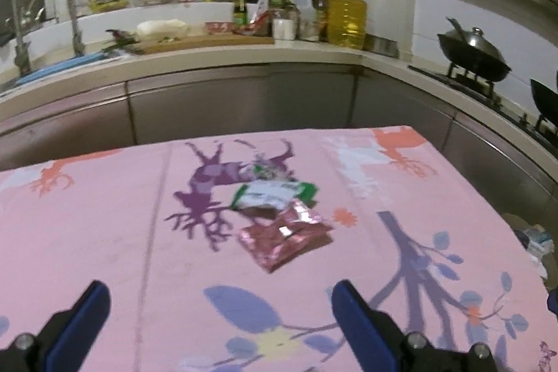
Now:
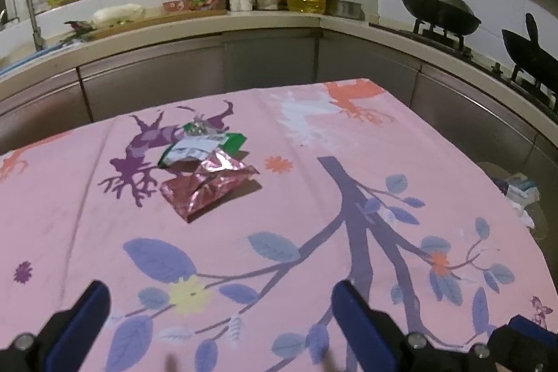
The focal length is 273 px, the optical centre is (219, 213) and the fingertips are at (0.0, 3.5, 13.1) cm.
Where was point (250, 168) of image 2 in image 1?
[324, 221]
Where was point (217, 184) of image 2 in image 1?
[298, 237]
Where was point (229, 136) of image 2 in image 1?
[303, 186]
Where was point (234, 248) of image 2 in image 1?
[315, 300]
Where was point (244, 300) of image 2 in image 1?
[326, 350]
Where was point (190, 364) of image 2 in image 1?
out of view
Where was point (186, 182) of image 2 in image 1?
[269, 233]
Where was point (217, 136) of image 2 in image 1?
[292, 184]
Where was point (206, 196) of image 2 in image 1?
[288, 248]
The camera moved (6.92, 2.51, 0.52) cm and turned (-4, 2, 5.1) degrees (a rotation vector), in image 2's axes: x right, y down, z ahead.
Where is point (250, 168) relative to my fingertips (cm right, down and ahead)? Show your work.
Match in image 1: (324, 221)
Lens distortion: too large to triangulate
Depth ≈ 25.8 cm
Right of the camera = (x - centre x) * depth / focal length = (250 - 219) * 25.8 / 273 = 2.9 cm
Down from the camera = (y - centre y) * depth / focal length = (168 - 213) * 25.8 / 273 = -4.3 cm
Offset = (right, down, depth) - fingertips = (2.9, -4.3, 25.8) - (0.0, 3.5, 13.1) = (2.9, -7.8, 12.7) cm
Between the fingers? no
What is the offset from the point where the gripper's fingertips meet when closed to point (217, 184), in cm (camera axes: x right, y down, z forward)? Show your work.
Match in image 1: (298, 237)
Lens distortion: small
Without the rotation = (298, 237) rotated by (4, -2, -5.1) degrees = (289, 211)
Shift in x = 289 - 217 = 72 px
Pixels from centre = 289 - 219 = 70 px
Depth = (focal length * move right - pixels from centre * move ahead) / shift = (273 * 6.92 - 70 * 0.52) / 72 = (1889.16 - 36.4) / 72 = 1852.76 / 72 = 25.7 cm
Right of the camera = (x - centre x) * depth / focal length = (217 - 219) * 25.7 / 273 = -0.2 cm
Down from the camera = (y - centre y) * depth / focal length = (184 - 213) * 25.7 / 273 = -2.7 cm
Offset = (right, down, depth) - fingertips = (-0.2, -2.7, 25.7) - (0.0, 3.5, 13.1) = (-0.2, -6.2, 12.6) cm
Between the fingers? no
